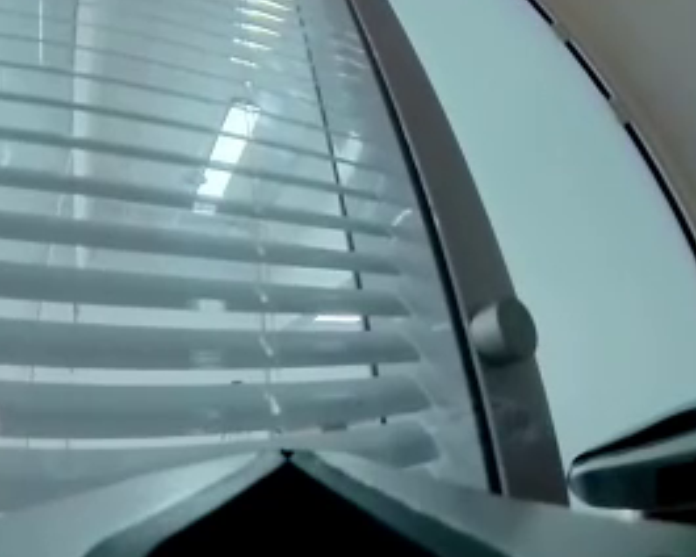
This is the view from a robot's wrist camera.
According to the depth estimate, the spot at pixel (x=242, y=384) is 6 inches from the camera.
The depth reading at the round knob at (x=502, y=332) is 7 inches.
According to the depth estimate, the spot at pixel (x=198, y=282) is 6 inches from the camera.
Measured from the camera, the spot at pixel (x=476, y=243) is 9 inches away.
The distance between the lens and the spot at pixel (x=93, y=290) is 5 inches.
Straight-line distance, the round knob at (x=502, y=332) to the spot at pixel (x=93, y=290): 7 inches.
